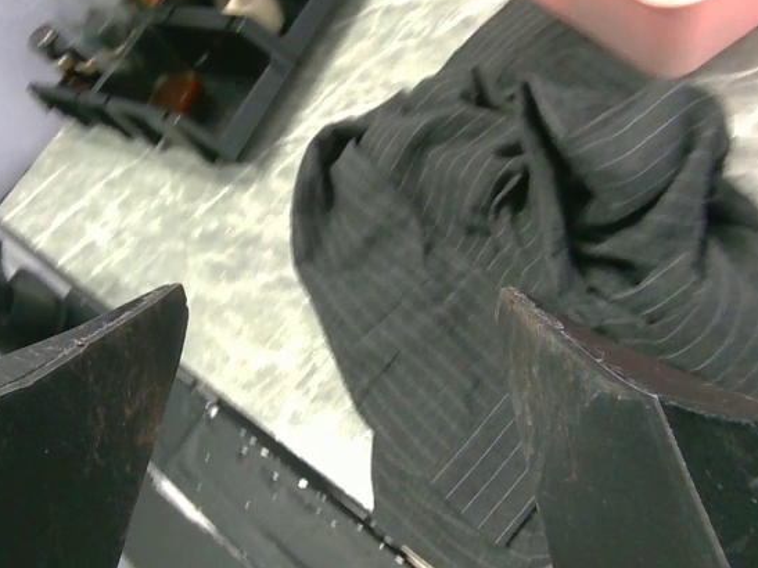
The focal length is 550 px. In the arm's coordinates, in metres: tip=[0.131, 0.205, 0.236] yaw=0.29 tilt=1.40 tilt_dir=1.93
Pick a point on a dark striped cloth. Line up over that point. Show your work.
Dark striped cloth: at (548, 171)
Spot straight below the gripper: (487, 427)
Gap right in the picture ≈ 0.060 m
Gap up in the picture ≈ 0.119 m
Picture right, in the arm's axes = (cos(yaw), sin(yaw)) = (cos(0.29), sin(0.29)) = (0.958, 0.286)
Picture up, in the arm's axes = (-sin(yaw), cos(yaw)) = (-0.286, 0.958)
Move = gap right × picture right + gap up × picture up = 0.060 × (0.958, 0.286) + 0.119 × (-0.286, 0.958) = (0.023, 0.131) m
Target = tip + move = (0.131, 0.205) + (0.023, 0.131) = (0.154, 0.336) m
Distance to move = √(0.023² + 0.131²) = 0.133 m
Already lined up (within 0.02 m)? 0.133 ≥ 0.02, so no
